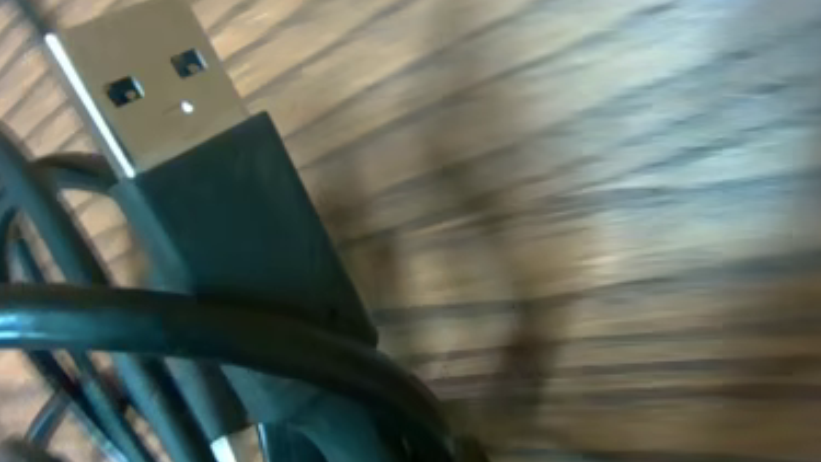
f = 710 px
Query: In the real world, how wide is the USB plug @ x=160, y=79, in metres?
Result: approximately 0.016 metres
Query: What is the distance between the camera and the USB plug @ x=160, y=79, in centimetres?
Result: approximately 8.0 centimetres
